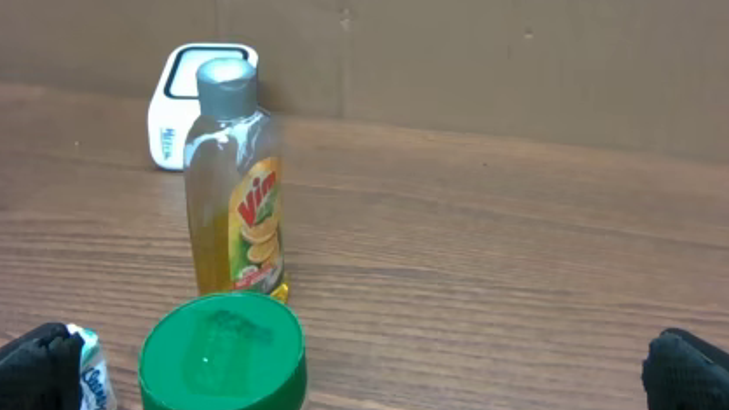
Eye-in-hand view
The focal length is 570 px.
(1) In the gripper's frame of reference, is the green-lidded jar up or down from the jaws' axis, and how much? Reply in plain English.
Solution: The green-lidded jar is 9.6 cm down.
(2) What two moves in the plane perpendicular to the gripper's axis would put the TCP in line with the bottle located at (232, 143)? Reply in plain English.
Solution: Shift 7.8 cm left and 5.1 cm down.
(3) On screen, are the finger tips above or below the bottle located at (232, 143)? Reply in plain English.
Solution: In the photo, the finger tips are below the bottle located at (232, 143).
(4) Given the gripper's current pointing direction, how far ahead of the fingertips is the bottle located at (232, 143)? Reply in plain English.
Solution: 20.0 cm forward.
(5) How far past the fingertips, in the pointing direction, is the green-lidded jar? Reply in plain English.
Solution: Approximately 9.0 cm.
